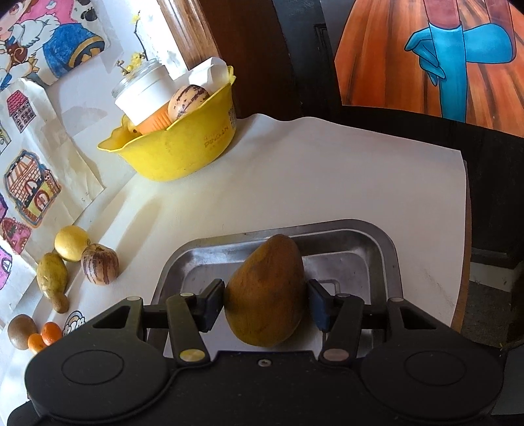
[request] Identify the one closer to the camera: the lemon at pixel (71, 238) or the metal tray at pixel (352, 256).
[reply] the metal tray
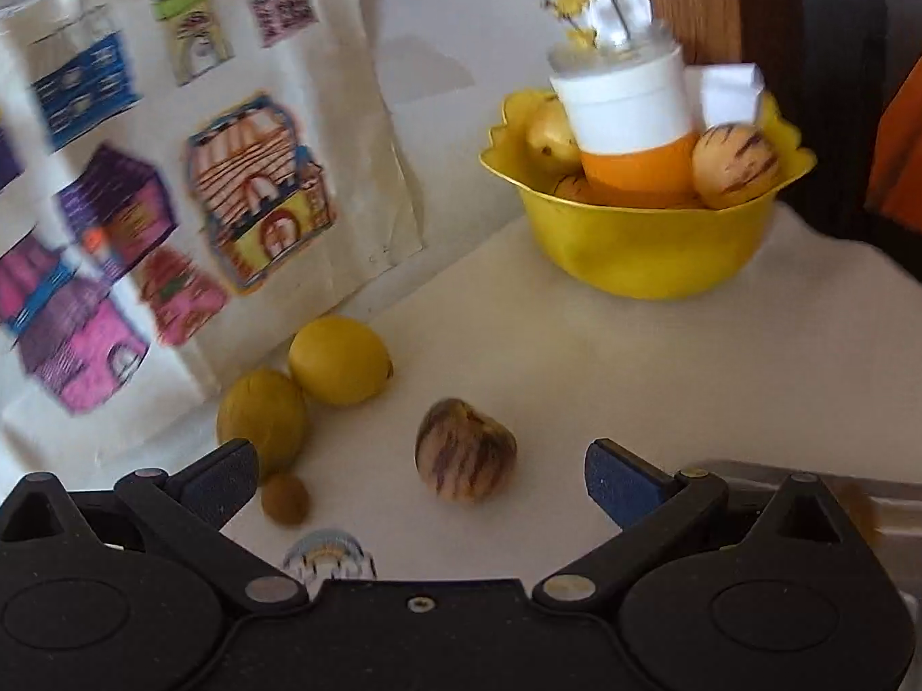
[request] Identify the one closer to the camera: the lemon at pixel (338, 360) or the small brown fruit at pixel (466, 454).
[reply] the small brown fruit
